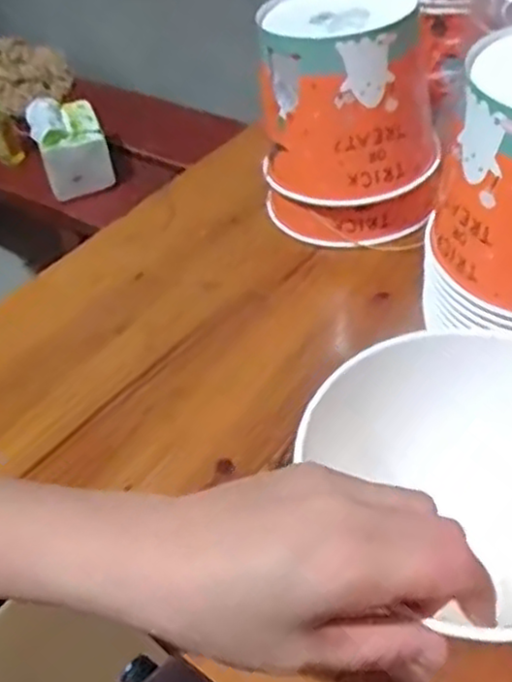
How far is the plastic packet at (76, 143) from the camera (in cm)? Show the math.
Edge pixels: (52, 98), (90, 195)
True size: about 16.1 cm
Apparent size = sqrt((90 - 52)^2 + (195 - 98)^2) = 104 px
Focal length: about 710 px
Depth = focal length * true size / apparent size = 710 * 16.1 / 104 = 109.9 cm
